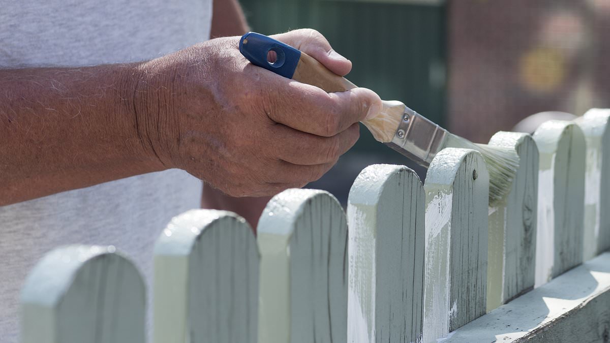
Operator: What's the distance to the paintbrush located at (390, 115) from the camera position, in millimeters? Return JSON.
Robot: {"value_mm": 636}
Operator: From the camera's viewpoint, is pixel (82, 287) closer in than the fence picket located at (454, 242)? Return JSON.
Robot: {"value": true}
Operator: Looking at this photo, what's the depth of pixel (140, 125), in millimeters? Return JSON.
Robot: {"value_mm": 601}
Operator: how far is the fence picket located at (454, 242) from the paintbrush located at (390, 115) in real life
Measure in millimeters. Return JSON.
Robot: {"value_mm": 110}
